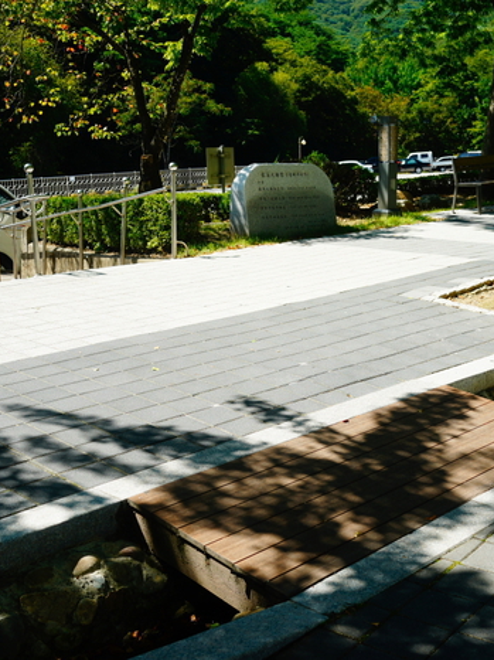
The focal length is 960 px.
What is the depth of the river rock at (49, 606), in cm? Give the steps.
Edge pixels: (19, 599), (77, 603)
Real span ≈ 19.4 cm
Span in the image = √((77 − 19)² + (603 − 599)²) = 58 px
Distance = focal length × real span ÷ span in the image = 960 × 19.4 ÷ 58 = 321.1 cm
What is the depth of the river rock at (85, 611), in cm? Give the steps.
Edge pixels: (85, 597), (85, 625)
Real span ≈ 9.2 cm
Span in the image = 625 − 597 = 28 px
Distance = focal length × real span ÷ span in the image = 960 × 9.2 ÷ 28 = 315.4 cm
